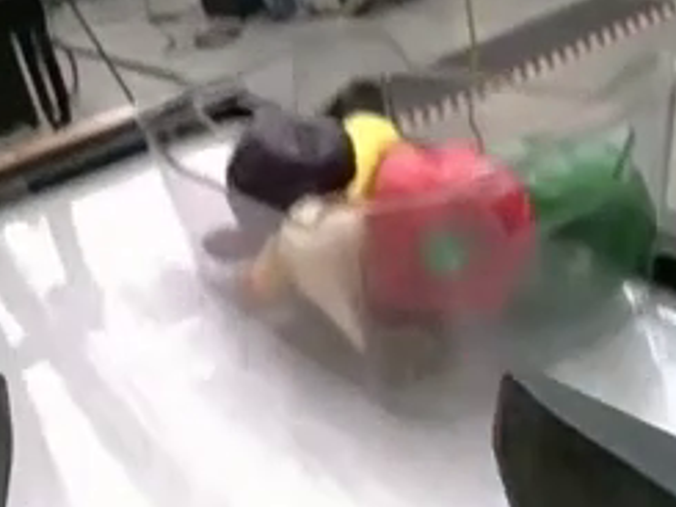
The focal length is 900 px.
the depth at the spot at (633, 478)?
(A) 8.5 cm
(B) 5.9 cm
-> (A)
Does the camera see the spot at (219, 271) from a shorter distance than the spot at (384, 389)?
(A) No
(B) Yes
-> (A)
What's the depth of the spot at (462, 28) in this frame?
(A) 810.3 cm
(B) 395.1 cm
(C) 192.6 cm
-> (B)
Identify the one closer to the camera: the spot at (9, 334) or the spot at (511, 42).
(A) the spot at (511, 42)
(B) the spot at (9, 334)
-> (B)
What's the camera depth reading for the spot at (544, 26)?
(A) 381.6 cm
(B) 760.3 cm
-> (A)
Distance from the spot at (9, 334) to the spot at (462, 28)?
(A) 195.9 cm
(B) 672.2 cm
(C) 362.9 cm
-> (C)
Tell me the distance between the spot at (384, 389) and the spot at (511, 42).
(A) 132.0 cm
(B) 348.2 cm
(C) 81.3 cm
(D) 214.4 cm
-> (B)
